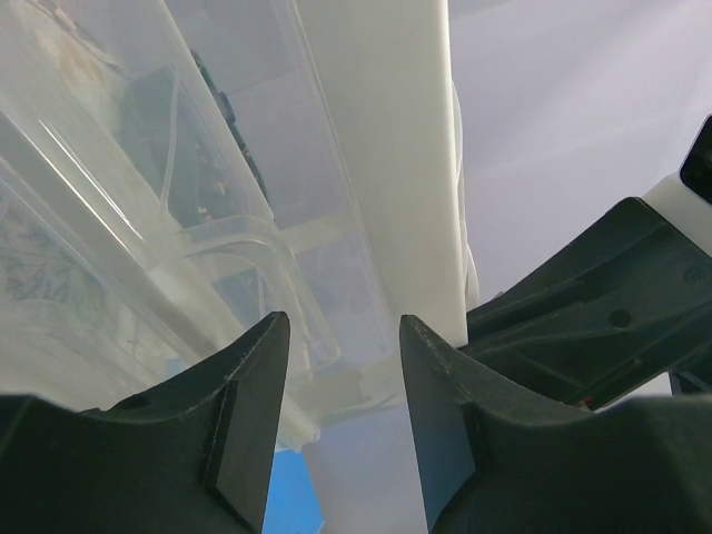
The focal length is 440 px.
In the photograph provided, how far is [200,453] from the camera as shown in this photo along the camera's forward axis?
62mm

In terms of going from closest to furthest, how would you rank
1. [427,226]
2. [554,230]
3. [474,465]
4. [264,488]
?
[474,465]
[264,488]
[427,226]
[554,230]

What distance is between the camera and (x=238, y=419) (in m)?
0.08

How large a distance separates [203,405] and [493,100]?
71.5cm

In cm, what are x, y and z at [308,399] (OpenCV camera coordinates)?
(-1.9, 6.5, 21.9)

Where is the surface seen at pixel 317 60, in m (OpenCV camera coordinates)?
(-0.007, -0.049, 0.102)

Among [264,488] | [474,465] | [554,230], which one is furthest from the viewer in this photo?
[554,230]

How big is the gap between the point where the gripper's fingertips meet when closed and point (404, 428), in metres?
0.59

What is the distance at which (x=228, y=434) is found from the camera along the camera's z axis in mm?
74

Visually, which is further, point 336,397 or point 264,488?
point 336,397

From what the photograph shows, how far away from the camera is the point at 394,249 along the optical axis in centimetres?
14.6

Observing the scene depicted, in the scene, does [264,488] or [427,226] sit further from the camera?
[427,226]

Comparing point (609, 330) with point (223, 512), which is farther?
point (609, 330)

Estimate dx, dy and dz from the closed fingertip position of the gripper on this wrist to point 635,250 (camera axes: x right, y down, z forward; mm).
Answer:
(132, -27, 46)

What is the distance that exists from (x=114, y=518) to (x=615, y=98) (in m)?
0.81

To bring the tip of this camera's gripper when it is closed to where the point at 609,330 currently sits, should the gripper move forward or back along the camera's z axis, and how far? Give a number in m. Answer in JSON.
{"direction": "forward", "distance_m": 0.036}

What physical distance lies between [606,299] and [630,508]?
0.18 meters

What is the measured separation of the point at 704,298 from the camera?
18.0cm

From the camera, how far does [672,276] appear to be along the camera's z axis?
0.19 meters

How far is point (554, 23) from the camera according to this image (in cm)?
66.7

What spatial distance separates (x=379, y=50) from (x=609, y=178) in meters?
0.70

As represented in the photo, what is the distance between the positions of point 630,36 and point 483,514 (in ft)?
2.70

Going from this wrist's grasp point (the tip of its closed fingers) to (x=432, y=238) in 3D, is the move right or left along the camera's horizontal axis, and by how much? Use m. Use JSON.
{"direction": "right", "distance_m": 0.029}

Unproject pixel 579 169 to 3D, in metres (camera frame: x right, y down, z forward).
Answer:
(0.358, -0.157, 0.669)

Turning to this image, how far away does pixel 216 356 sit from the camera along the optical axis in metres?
0.10

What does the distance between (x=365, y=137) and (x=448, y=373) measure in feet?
0.21

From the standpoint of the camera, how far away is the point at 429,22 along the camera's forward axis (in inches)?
3.82
